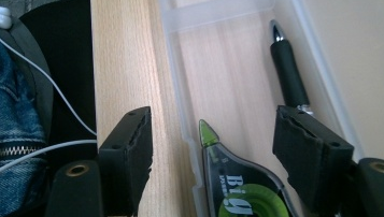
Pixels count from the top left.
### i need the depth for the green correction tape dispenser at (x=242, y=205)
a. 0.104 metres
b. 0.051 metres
a.

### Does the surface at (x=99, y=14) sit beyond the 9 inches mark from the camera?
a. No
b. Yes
a.

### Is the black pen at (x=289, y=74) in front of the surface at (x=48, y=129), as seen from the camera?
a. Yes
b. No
a.

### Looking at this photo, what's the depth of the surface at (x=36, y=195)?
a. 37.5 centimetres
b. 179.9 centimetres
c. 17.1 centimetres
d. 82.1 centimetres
c.

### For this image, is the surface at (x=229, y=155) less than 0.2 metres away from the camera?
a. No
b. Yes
b.

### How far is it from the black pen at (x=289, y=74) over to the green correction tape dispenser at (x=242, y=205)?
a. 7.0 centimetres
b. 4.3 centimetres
a.

